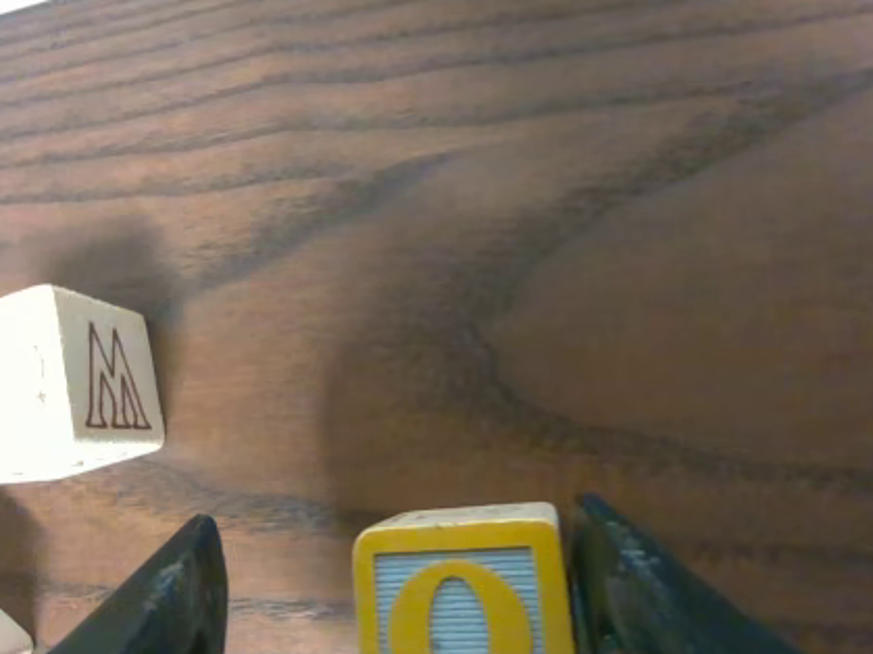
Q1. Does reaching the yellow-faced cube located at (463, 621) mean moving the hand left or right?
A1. right

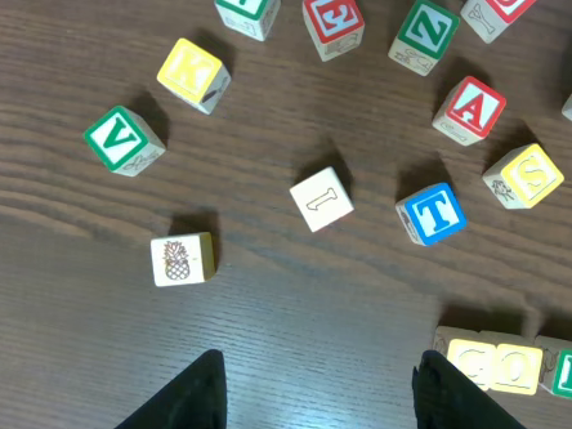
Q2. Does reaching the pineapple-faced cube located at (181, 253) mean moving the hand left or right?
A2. left

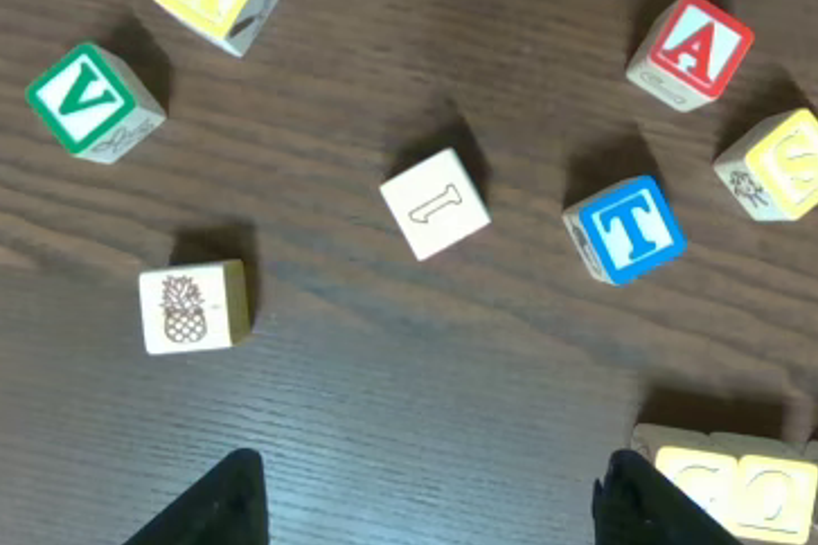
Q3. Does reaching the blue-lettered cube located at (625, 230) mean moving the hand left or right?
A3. right

